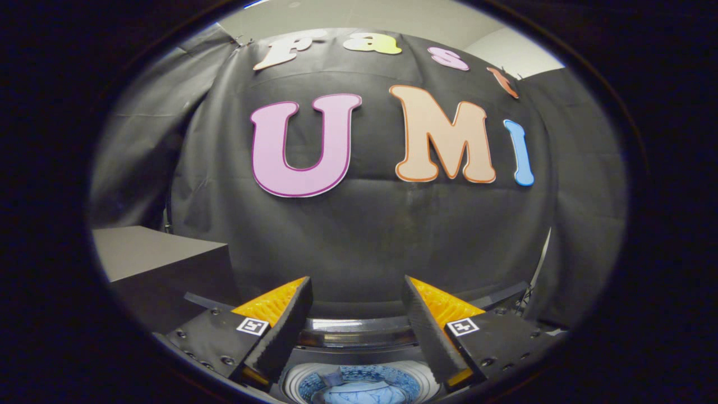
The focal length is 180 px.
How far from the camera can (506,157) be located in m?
0.439

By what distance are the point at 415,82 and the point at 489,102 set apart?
30.4cm

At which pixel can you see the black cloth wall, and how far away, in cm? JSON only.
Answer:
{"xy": [364, 236], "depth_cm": 42.2}

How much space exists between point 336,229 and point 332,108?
0.349 meters

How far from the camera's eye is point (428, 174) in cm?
41.8

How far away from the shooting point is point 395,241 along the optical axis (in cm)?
42.7

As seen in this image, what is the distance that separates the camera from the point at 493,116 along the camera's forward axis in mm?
432

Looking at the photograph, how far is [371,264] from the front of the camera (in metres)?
0.426

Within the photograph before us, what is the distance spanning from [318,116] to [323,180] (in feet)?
0.641

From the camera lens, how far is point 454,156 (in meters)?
0.417

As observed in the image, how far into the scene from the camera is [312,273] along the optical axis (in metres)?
0.418

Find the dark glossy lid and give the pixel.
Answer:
(353, 332)

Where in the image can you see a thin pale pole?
[540,262]

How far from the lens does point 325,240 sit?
1.374 feet

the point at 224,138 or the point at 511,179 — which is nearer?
the point at 224,138

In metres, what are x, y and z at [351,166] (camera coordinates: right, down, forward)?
(-0.024, -0.114, 0.411)

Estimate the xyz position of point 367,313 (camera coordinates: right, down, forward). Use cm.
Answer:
(1.3, 31.8, 41.8)

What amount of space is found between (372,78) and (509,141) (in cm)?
51.0
